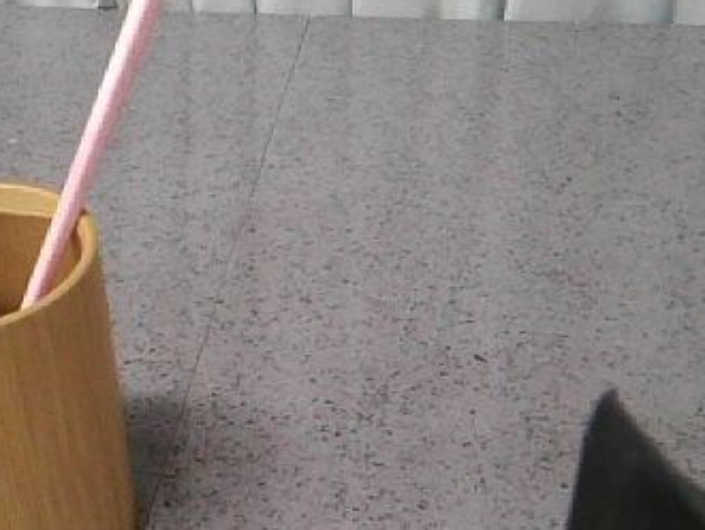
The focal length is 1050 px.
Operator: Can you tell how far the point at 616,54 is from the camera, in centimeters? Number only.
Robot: 71.4
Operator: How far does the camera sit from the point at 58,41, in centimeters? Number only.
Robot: 73.0
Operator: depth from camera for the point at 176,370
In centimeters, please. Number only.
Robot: 46.2
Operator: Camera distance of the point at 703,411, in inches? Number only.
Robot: 17.7
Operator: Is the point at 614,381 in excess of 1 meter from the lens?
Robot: No
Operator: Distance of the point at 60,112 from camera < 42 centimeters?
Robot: No
